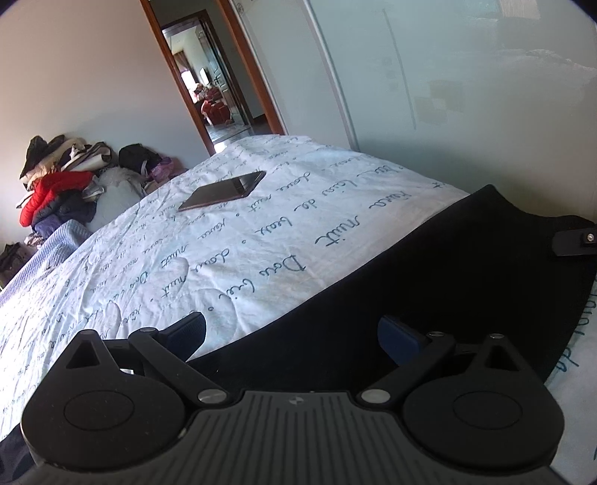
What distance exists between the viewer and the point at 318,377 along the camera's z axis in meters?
0.14

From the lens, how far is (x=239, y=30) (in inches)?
42.31

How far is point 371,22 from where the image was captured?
1.396ft

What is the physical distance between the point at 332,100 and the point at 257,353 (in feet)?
2.77

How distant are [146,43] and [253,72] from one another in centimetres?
132.6

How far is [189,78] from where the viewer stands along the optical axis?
11.050 feet

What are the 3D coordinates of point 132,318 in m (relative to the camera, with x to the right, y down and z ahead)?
(-0.176, 0.073, 0.259)

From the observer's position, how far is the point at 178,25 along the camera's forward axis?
2491mm

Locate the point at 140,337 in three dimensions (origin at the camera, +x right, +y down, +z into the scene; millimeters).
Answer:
(-56, 31, 86)

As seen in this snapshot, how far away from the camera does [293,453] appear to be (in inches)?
1.68

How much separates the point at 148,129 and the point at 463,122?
235.4 centimetres

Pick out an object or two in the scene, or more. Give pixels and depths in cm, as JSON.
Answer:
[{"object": "open doorway", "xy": [209, 82], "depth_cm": 347.6}, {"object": "dark tablet", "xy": [223, 190], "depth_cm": 42.4}, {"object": "sliding wardrobe door", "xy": [447, 74], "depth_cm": 36.5}]

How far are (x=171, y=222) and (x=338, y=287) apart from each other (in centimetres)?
32.6

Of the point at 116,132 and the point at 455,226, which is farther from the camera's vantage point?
the point at 116,132

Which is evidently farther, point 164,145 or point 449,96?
point 164,145

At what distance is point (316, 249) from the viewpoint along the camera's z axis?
0.764 ft

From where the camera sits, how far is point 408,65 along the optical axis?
43.2 cm

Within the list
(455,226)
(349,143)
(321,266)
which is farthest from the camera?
(349,143)
